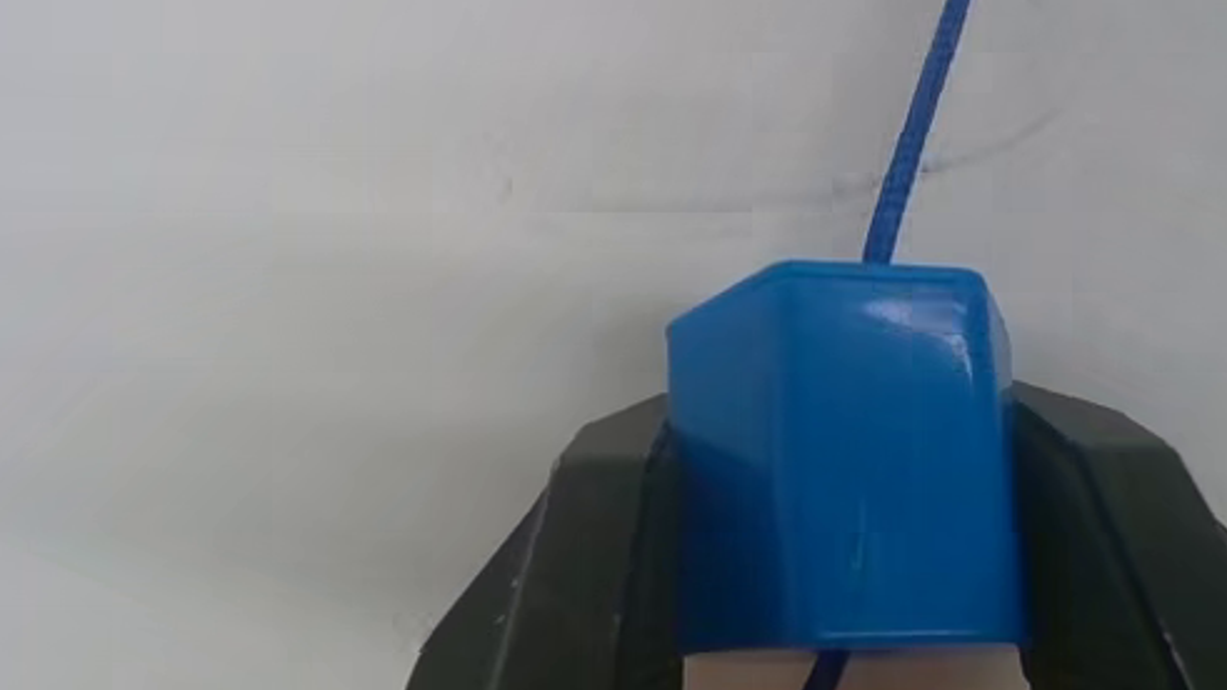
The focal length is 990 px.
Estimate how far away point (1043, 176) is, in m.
0.113
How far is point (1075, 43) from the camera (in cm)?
11.4
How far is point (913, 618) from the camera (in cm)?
7.7
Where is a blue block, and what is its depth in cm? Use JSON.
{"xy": [838, 408], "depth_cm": 7.9}
